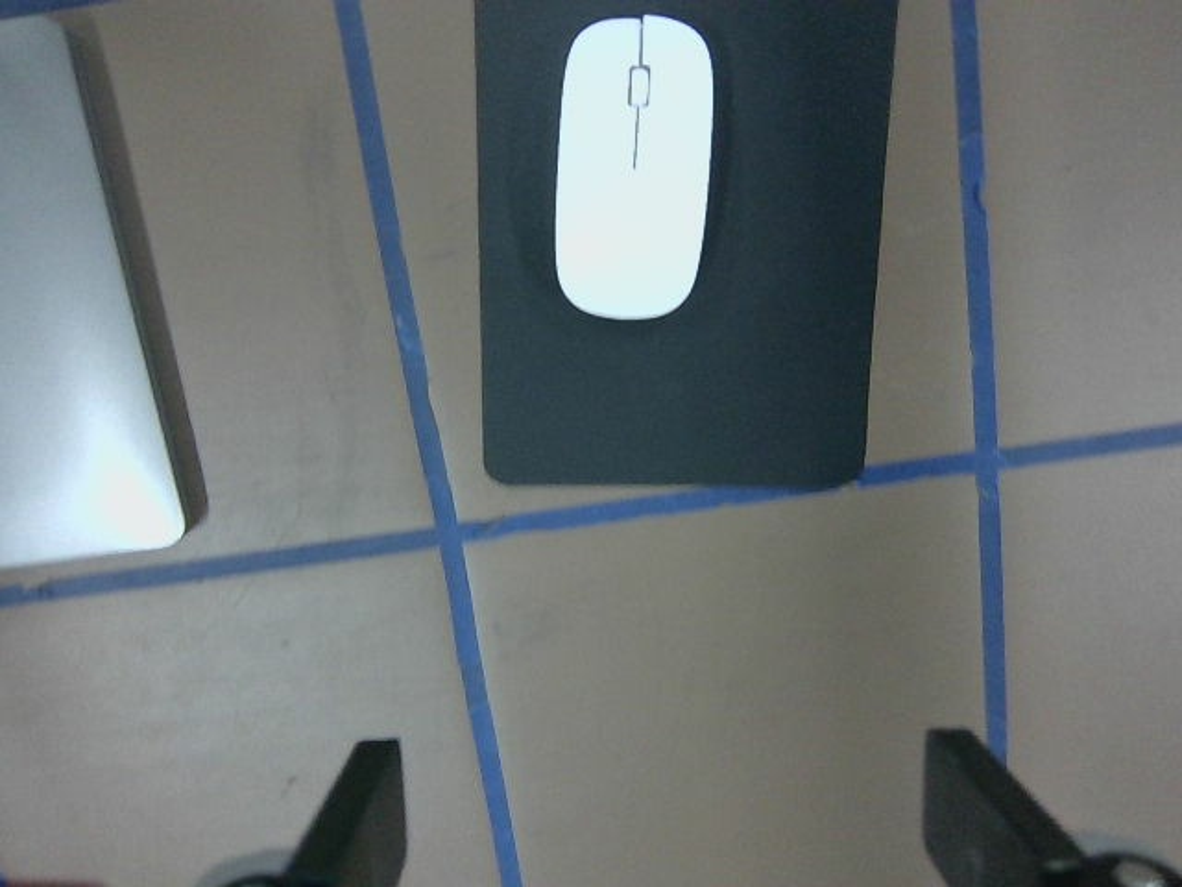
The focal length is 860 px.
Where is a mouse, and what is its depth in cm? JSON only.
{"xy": [638, 82], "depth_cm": 33.0}
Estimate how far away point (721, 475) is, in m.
0.376
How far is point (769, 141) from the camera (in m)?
0.347
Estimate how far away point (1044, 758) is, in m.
0.408
